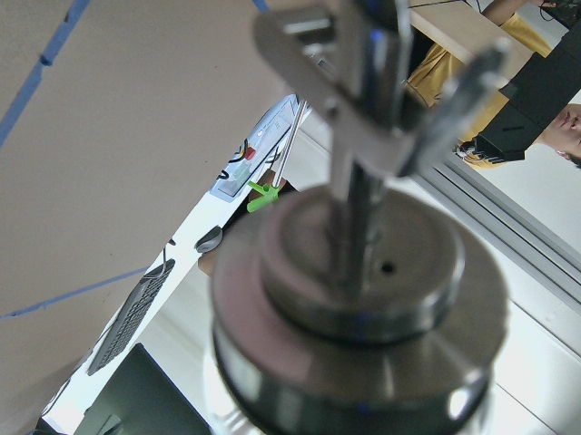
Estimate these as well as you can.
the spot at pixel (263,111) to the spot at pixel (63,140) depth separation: 31cm
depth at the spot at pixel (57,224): 38cm
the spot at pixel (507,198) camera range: 56cm
